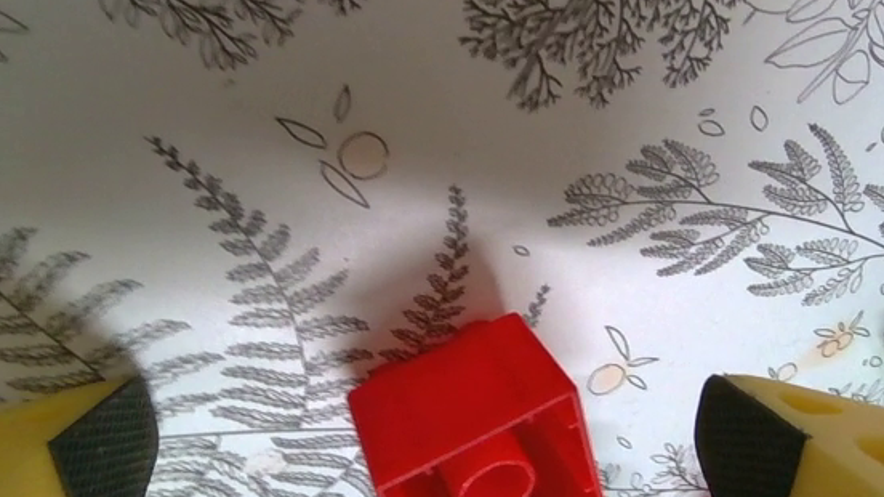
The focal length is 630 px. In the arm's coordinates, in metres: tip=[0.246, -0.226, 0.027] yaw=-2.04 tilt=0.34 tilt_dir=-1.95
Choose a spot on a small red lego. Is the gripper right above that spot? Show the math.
Small red lego: pixel (474, 435)
Spot straight below the gripper: (424, 407)
Error right in the image ≈ 0.004 m
Error up in the image ≈ 0.002 m
Image right, in the arm's axes = (cos(yaw), sin(yaw)) = (cos(-2.04), sin(-2.04)) = (-0.452, -0.892)
Image up, in the arm's axes = (-sin(yaw), cos(yaw)) = (0.892, -0.452)
Move = error right × image right + error up × image up = 0.004 × (-0.452, -0.892) + 0.002 × (0.892, -0.452) = (0.000, -0.004) m
Target = tip + move = (0.246, -0.226) + (0.000, -0.004) = (0.246, -0.230) m
Length of the move = √(0.000² + (-0.004)²) = 0.004 m
Lined up (within 0.02 m)? 0.004 < 0.02, so yes
